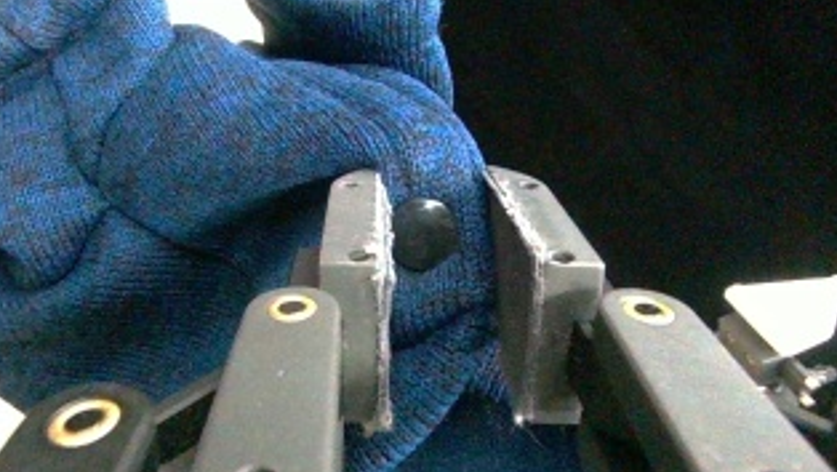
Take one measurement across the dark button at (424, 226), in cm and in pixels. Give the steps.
True size ≈ 1.3 cm
Endpoints: (423, 198), (427, 270)
Size in the image = √((427 − 423)² + (270 − 198)²) = 72 px
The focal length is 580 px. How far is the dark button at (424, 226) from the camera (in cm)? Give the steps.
Depth = focal length × true size / size in the image = 580 × 1.3 / 72 = 10.5 cm
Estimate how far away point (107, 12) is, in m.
0.13
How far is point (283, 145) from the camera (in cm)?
11.1
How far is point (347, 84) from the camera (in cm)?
12.3
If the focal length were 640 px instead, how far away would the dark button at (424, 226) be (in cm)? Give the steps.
Depth = focal length × true size / size in the image = 640 × 1.3 / 72 = 11.6 cm
